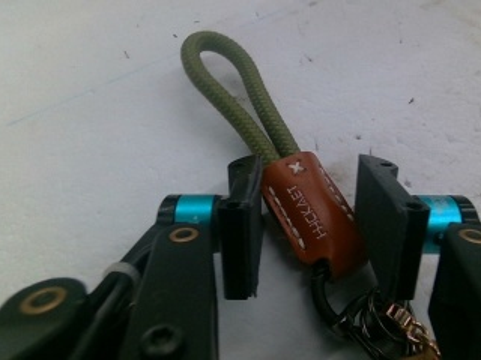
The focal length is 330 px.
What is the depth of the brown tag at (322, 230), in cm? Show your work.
True size ≈ 3.6 cm
Opposite edges: (281, 159), (347, 272)
Apparent size = √((347 - 281)² + (272 - 159)²) = 131 px
Depth = focal length × true size / apparent size = 330 × 3.6 / 131 = 9.1 cm
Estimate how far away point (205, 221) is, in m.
0.075
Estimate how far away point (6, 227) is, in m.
0.106
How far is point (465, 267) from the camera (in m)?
0.059
